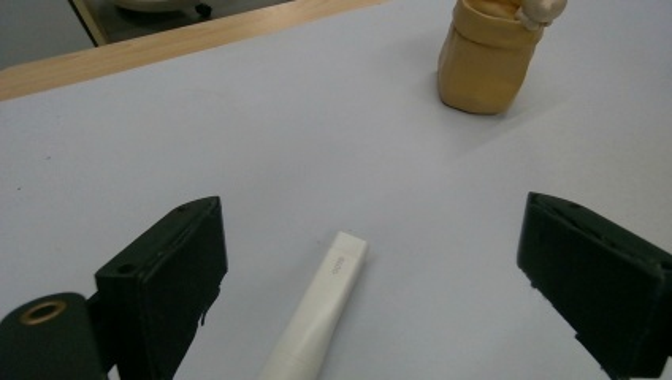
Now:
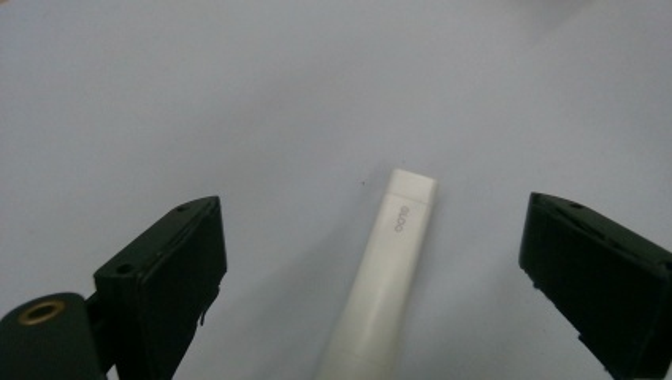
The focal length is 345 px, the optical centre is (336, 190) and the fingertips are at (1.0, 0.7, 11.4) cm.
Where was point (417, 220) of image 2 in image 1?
[350, 268]
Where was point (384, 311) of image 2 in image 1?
[319, 328]
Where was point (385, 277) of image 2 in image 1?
[322, 303]
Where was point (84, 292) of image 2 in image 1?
[85, 292]
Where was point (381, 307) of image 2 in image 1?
[318, 324]
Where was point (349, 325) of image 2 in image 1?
[291, 332]
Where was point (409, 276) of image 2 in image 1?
[339, 306]
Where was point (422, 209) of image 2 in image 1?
[354, 261]
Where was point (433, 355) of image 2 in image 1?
[353, 373]
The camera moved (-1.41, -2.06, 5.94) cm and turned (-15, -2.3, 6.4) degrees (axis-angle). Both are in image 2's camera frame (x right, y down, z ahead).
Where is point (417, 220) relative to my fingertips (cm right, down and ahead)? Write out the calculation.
Match in image 1: (350, 268)
Lens distortion: small
Corrected for the turn = (350, 268) rotated by (15, 2.3, -6.4) degrees = (367, 174)
Shift in x = 367 - 417 = -50 px
Pixels from centre = 367 - 336 = 31 px
Depth = (focal length × move right - pixels from centre × move ahead) / shift = (345 × (-1.41) - 31 × 5.94) / (-50) = (-486.45 - 184.14) / (-50) = -670.59 / (-50) = 13.4 cm
Right of the camera = (x - centre x) × depth / focal length = (417 - 336) × 13.4 / 345 = 3.1 cm
Down from the camera = (y - centre y) × depth / focal length = (220 - 190) × 13.4 / 345 = 1.2 cm
From the fingertips = (right, down, depth) - fingertips = (3.1, 1.2, 13.4) - (1.0, 0.7, 11.4) = (2.1, 0.5, 2.0) cm
If I closed now, would that point be between the fingertips? no
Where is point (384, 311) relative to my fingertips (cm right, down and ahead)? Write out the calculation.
Match in image 1: (319, 328)
Lens distortion: small
Corrected for the turn = (319, 328) rotated by (15, 2.3, -6.4) degrees = (343, 231)
Shift in y = 231 - 311 = -80 px
Pixels from centre = 231 - 190 = 41 px
Depth = (focal length × move down - pixels from centre × move ahead) / shift = (345 × (-2.06) - 41 × 5.94) / (-80) = (-710.7 - 243.54) / (-80) = -954.24 / (-80) = 11.9 cm
Right of the camera = (x - centre x) × depth / focal length = (384 - 336) × 11.9 / 345 = 1.7 cm
Down from the camera = (y - centre y) × depth / focal length = (311 - 190) × 11.9 / 345 = 4.2 cm
From the fingertips = (right, down, depth) - fingertips = (1.7, 4.2, 11.9) - (1.0, 0.7, 11.4) = (0.7, 3.5, 0.5) cm
If I closed now, would that point be between the fingertips? no
